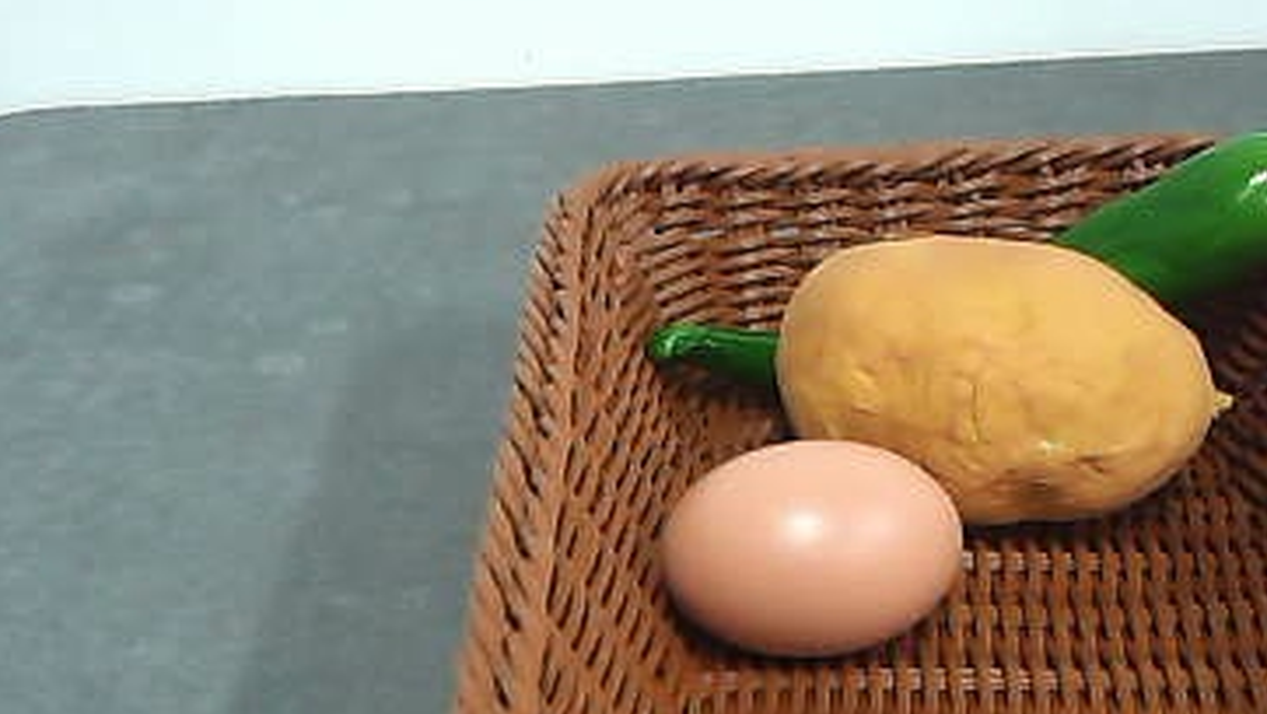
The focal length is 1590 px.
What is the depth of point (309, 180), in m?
0.620
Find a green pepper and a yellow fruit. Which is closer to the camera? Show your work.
Green pepper: at (1237, 204), depth ≈ 36.8 cm
Yellow fruit: at (1013, 369), depth ≈ 32.6 cm
Compare the depths: 32.6 < 36.8
Closer: yellow fruit
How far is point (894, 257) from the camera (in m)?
0.351
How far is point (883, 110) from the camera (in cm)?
65.4
